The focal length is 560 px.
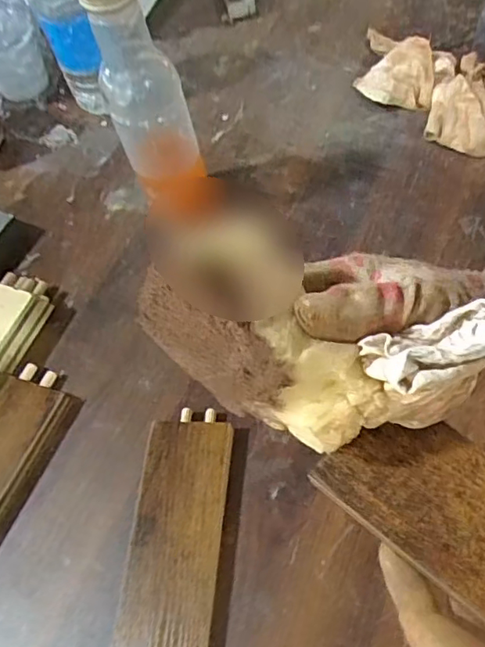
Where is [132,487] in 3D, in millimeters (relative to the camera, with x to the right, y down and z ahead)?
(-84, 130, 436)

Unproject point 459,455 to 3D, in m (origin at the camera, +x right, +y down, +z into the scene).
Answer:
(0.106, 0.064, 0.253)

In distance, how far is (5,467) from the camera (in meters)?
0.458

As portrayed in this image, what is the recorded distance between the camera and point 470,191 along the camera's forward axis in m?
0.562

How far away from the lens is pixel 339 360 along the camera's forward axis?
0.692 feet

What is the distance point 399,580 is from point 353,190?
0.430m

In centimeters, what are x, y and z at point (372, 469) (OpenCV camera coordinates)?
(6.3, 7.1, 25.8)

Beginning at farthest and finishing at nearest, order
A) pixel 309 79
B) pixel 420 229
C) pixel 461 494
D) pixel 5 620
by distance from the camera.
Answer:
1. pixel 309 79
2. pixel 420 229
3. pixel 5 620
4. pixel 461 494

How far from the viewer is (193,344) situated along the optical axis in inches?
8.98

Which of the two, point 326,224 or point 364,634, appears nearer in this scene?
point 364,634

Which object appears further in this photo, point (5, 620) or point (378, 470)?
point (5, 620)

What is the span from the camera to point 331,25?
2.395ft

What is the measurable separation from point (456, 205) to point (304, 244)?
0.504 ft

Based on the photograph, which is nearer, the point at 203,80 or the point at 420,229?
the point at 420,229

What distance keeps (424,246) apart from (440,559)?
36.6 centimetres

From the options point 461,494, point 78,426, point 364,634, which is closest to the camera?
point 461,494

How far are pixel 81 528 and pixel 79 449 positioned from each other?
6.8 centimetres

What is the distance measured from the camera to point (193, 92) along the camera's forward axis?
69.4 centimetres

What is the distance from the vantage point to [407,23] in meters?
0.705

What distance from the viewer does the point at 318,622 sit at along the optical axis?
36.0 centimetres

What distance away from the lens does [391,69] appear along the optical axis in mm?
624

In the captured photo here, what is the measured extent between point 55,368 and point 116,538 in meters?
0.169

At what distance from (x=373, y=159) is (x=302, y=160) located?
2.90 inches
